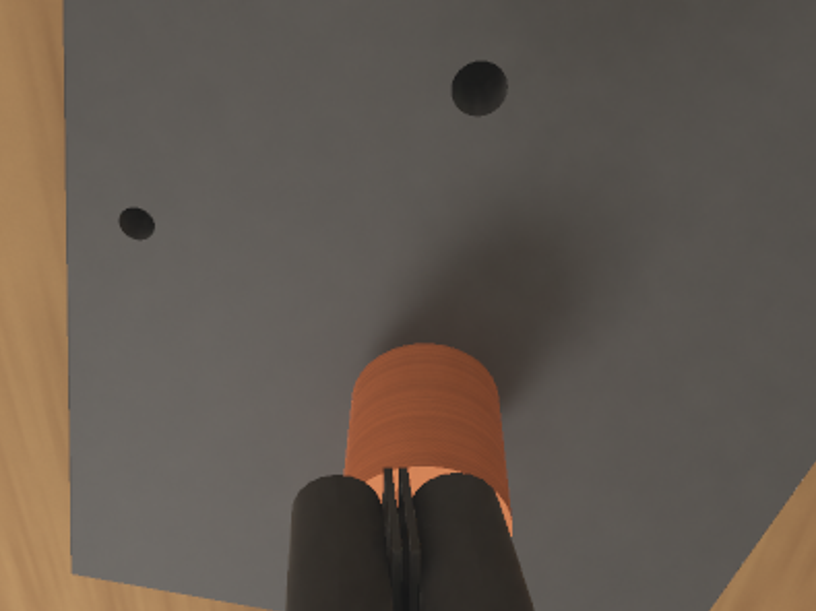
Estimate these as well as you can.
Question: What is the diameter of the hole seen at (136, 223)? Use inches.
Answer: 0.3 in

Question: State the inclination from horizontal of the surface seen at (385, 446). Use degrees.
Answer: 90 deg

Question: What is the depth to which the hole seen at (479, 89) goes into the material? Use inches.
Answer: 0.6 in

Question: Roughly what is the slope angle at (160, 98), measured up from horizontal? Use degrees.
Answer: 0 deg

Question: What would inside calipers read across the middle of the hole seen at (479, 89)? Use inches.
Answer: 0.4 in

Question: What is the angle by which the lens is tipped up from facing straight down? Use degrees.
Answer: 32 deg

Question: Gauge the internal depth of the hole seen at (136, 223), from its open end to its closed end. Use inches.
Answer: 0.4 in

